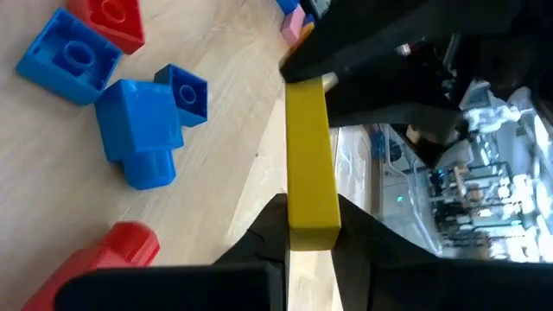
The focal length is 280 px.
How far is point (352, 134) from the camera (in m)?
0.531
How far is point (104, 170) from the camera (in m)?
0.156
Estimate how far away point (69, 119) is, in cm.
14.7
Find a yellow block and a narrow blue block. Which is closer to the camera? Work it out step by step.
Yellow block: pixel (314, 211), depth ≈ 8.3 cm
Narrow blue block: pixel (136, 116), depth ≈ 14.7 cm
Compare the depths: 8.3 < 14.7
Answer: yellow block
